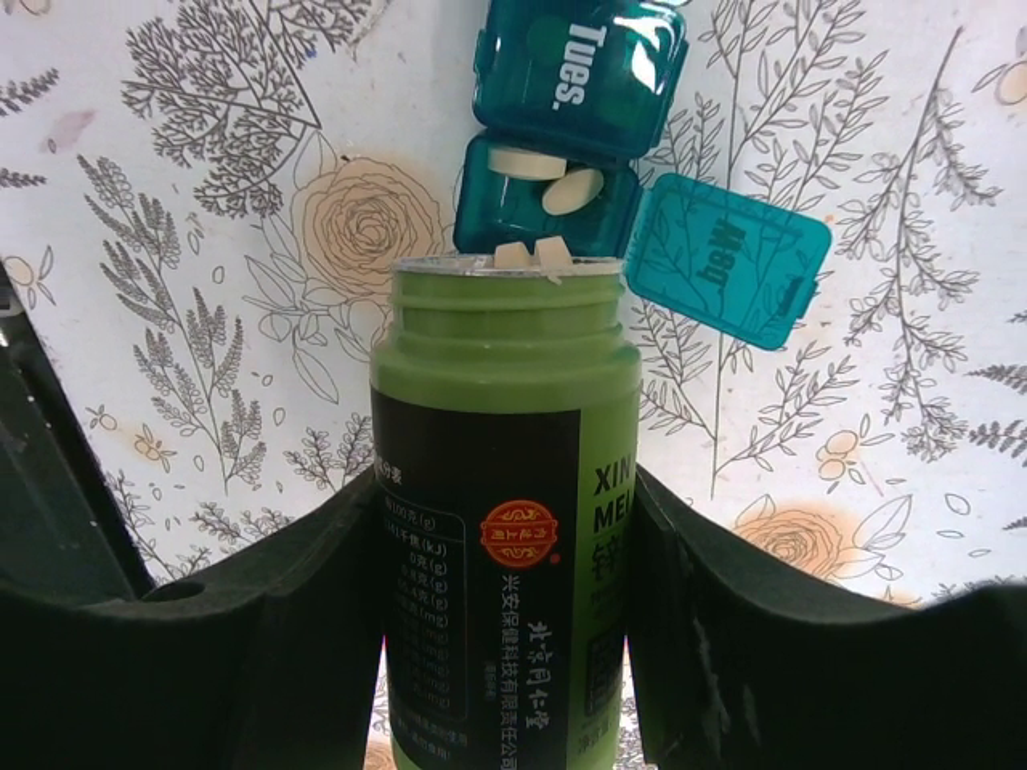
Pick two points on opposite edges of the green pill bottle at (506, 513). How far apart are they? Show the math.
Actual size ≈ 4.3 cm
Edges: (382, 513), (628, 513)
Size in pixels = 628 − 382 = 246 px
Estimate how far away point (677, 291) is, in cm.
14.0
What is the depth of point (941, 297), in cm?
16.9
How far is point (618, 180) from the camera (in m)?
0.136
